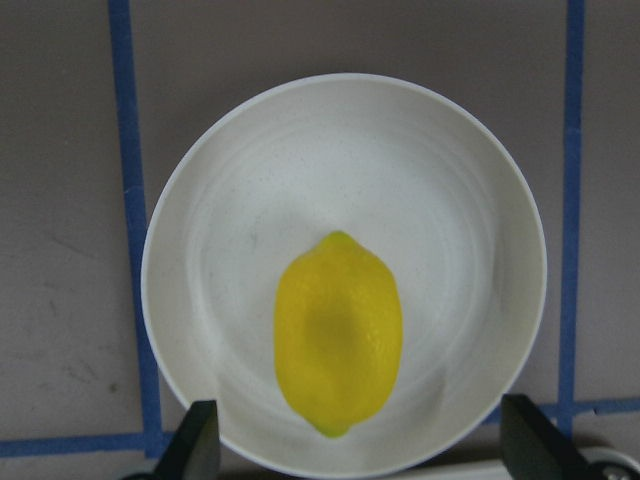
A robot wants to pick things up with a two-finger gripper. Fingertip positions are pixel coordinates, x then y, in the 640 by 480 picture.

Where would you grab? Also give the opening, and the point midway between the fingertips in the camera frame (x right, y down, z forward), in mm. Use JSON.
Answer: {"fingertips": [[249, 338], [413, 341]], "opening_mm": 77, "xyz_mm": [5, 46, 217]}

